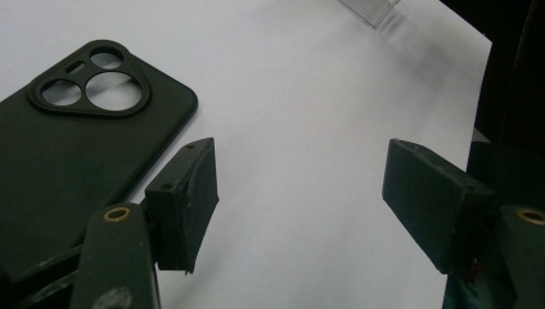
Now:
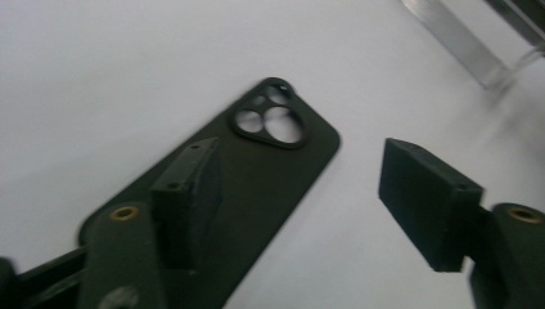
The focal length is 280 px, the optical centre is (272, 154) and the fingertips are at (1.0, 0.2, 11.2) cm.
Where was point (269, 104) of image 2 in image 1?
[90, 71]
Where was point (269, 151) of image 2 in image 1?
[92, 123]
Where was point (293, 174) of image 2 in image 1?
[129, 144]
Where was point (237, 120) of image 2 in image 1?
[42, 95]
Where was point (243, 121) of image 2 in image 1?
[52, 95]
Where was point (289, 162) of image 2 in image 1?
[124, 131]
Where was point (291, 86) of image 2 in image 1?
[122, 46]
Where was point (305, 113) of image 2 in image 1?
[143, 74]
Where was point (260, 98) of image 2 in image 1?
[77, 66]
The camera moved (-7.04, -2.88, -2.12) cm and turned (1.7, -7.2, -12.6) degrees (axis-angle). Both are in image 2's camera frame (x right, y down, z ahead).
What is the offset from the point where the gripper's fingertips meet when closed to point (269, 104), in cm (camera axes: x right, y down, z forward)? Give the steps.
Match in image 1: (90, 71)
Lens distortion: small
With the camera's turn undone = (90, 71) rotated by (-1.7, 7.2, 12.6) degrees = (157, 54)
Parallax in x = 157 - 269 = -112 px
Pixels from centre = 157 - 272 = -115 px
Depth = (focal length * move right - pixels from centre * move ahead) / parallax = (280 * (-7.04) - (-115) * (-2.12)) / (-112) = (-1971.2 - 243.8) / (-112) = -2215 / (-112) = 19.8 cm
Right of the camera = (x - centre x) * depth / focal length = (269 - 272) * 19.8 / 280 = -0.2 cm
Down from the camera = (y - centre y) * depth / focal length = (104 - 154) * 19.8 / 280 = -3.5 cm
From the fingertips = (right, down, depth) - fingertips = (-0.2, -3.5, 19.8) - (1.0, 0.2, 11.2) = (-1.2, -3.7, 8.6) cm
Is that point where the fingertips would close? no
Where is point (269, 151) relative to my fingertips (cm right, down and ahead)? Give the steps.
Match in image 1: (92, 123)
Lens distortion: small
With the camera's turn undone = (92, 123) rotated by (-1.7, 7.2, 12.6) degrees = (148, 101)
Parallax in x = 148 - 269 = -121 px
Pixels from centre = 148 - 272 = -124 px
Depth = (focal length * move right - pixels from centre * move ahead) / parallax = (280 * (-7.04) - (-124) * (-2.12)) / (-121) = (-1971.2 - 262.88) / (-121) = -2234.08 / (-121) = 18.5 cm
Right of the camera = (x - centre x) * depth / focal length = (269 - 272) * 18.5 / 280 = -0.2 cm
Down from the camera = (y - centre y) * depth / focal length = (151 - 154) * 18.5 / 280 = -0.2 cm
From the fingertips = (right, down, depth) - fingertips = (-0.2, -0.2, 18.5) - (1.0, 0.2, 11.2) = (-1.2, -0.4, 7.3) cm
Is that point where the fingertips would close? no
